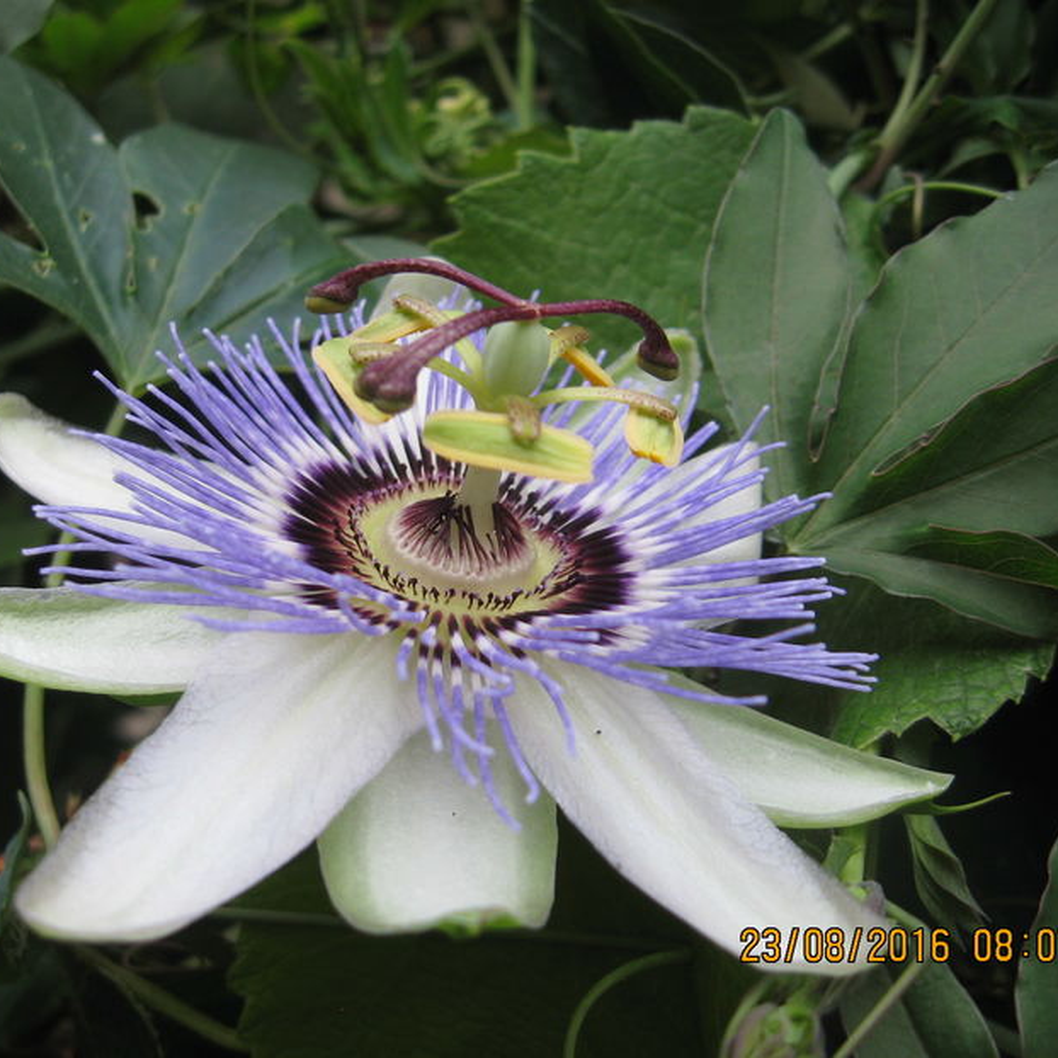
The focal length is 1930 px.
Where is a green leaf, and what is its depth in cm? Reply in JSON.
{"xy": [778, 291], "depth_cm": 16.9}
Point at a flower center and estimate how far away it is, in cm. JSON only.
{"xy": [455, 545], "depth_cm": 16.1}
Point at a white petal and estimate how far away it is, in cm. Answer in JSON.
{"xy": [223, 788], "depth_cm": 13.4}
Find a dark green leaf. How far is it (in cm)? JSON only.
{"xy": [985, 305], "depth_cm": 16.2}
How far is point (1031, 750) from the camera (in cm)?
18.1
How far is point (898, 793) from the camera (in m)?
0.141
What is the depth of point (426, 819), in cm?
13.7
